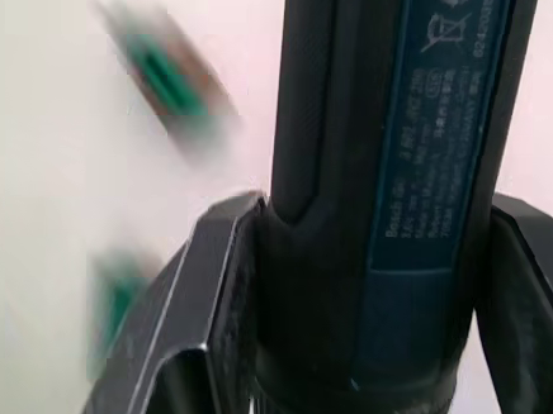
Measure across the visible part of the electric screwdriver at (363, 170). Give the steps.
Real size: about 3.2 cm
Opposite edges: (274, 161), (493, 183)
Size in pixels = sqrt((493 - 274)^2 + (183 - 161)^2) = 220 px
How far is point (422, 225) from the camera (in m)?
0.067
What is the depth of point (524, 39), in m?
0.064
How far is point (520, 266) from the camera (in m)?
0.068
